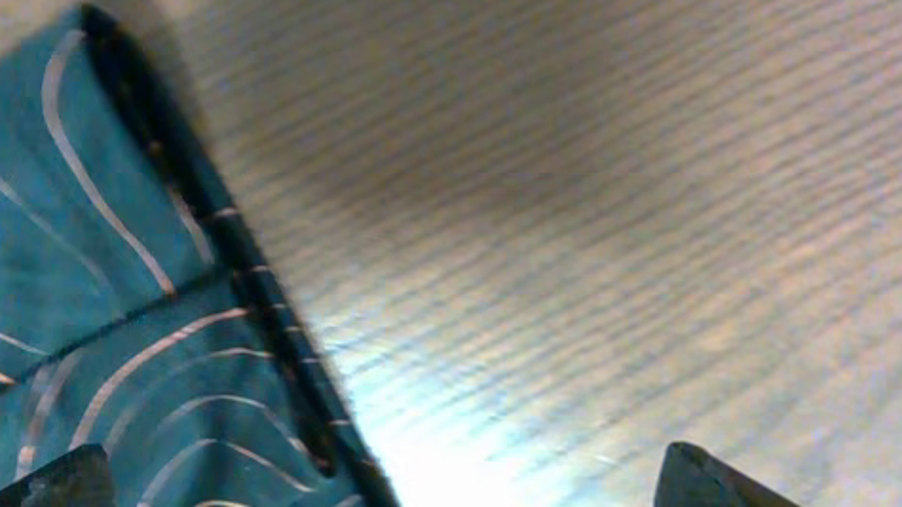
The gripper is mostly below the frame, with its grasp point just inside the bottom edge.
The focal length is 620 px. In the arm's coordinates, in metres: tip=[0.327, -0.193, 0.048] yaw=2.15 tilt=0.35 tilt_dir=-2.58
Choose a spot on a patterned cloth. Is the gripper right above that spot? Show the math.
Patterned cloth: pixel (33, 308)
Spot straight below the gripper: (378, 390)
Error right in the image ~ -0.084 m
Error up in the image ~ 0.020 m
Image right, in the arm's axes = (cos(yaw), sin(yaw)) = (cos(2.15), sin(2.15)) = (-0.547, 0.837)
Image up, in the arm's axes = (-sin(yaw), cos(yaw)) = (-0.837, -0.547)
Move = error right * image right + error up * image up = -0.084 * (-0.547, 0.837) + 0.020 * (-0.837, -0.547) = (0.029, -0.081) m
New position = tip + move = (0.327, -0.193) + (0.029, -0.081) = (0.356, -0.274) m
Distance to move = sqrt(0.029**2 + (-0.081)**2) = 0.086 m
Lined up (within 0.02 m)? 0.086 >= 0.02, so no
